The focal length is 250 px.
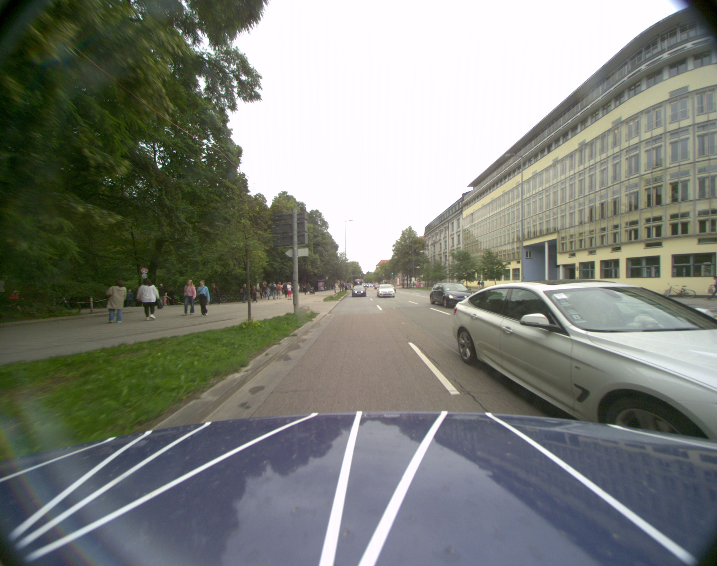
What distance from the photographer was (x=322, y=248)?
5330cm

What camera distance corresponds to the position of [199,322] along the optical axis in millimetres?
10866

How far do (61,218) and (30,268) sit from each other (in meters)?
9.93

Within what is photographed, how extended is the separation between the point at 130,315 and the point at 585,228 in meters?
40.7

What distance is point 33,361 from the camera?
5198 mm

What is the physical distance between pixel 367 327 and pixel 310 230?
134ft

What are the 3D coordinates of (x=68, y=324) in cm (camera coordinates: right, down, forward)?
(-1153, 155, 997)

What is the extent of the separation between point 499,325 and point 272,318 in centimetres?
1038

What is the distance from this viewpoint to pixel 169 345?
6.40 metres

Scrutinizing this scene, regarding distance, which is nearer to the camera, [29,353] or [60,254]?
[29,353]

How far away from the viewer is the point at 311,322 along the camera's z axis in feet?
34.8

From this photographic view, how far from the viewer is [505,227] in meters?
43.5

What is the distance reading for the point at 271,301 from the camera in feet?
78.5

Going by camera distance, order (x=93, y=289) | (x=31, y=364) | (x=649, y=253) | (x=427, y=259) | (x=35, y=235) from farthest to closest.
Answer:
(x=427, y=259) → (x=649, y=253) → (x=93, y=289) → (x=31, y=364) → (x=35, y=235)

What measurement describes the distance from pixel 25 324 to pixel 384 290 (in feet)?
79.3

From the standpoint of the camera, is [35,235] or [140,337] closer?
[35,235]

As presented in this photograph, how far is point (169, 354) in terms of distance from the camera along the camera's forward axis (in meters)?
5.59

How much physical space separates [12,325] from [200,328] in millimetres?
6759

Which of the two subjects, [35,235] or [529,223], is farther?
[529,223]

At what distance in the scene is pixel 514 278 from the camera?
41333mm

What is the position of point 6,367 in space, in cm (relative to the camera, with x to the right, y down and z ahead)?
(-684, 158, 488)

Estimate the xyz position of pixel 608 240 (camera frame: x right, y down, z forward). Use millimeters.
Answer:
(25236, -4599, 25538)

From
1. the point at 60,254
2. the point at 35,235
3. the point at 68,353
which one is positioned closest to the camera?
the point at 35,235
